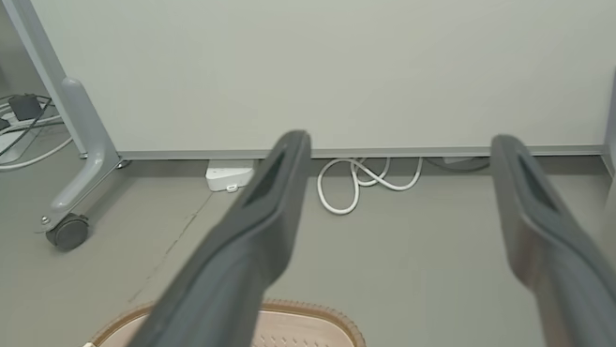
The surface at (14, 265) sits 90.9 cm from the camera.
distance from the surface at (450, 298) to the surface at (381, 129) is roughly 30.1 cm
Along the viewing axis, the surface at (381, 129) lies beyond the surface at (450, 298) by 15.0 cm.
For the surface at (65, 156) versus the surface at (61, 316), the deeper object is the surface at (65, 156).
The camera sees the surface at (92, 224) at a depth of 94.9 cm.
